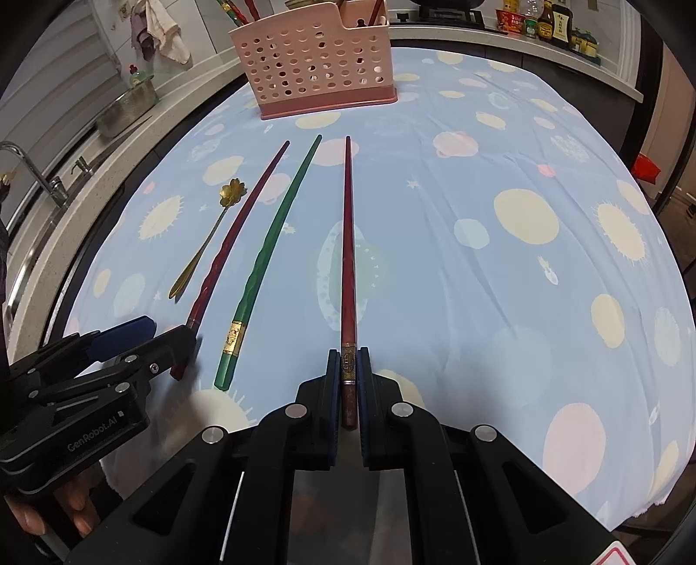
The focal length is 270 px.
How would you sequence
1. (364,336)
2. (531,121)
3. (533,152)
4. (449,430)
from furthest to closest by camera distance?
(531,121), (533,152), (364,336), (449,430)

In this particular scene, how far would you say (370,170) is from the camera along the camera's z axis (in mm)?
196

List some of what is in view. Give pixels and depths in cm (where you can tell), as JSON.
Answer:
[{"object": "basket", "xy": [312, 64], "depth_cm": 22.6}, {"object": "metal colander", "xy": [126, 108]}, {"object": "tap", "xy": [35, 171]}]

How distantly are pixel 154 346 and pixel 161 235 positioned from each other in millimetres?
155

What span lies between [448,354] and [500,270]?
6.0 cm

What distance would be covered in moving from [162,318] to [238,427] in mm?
104

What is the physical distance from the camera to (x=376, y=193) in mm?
181

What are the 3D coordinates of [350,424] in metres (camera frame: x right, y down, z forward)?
(0.000, 0.059, 0.110)

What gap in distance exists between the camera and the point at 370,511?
8.9 cm

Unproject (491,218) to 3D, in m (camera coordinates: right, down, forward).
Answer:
(0.093, -0.048, 0.155)

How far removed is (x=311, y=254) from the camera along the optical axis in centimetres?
16.3

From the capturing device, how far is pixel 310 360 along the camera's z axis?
0.428 ft

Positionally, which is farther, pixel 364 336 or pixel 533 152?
pixel 533 152

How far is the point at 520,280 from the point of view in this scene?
13.1 centimetres

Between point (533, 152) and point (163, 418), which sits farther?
point (533, 152)

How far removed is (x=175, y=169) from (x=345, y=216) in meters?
0.274

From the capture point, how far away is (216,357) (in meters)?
0.140

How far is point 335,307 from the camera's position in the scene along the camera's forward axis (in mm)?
143
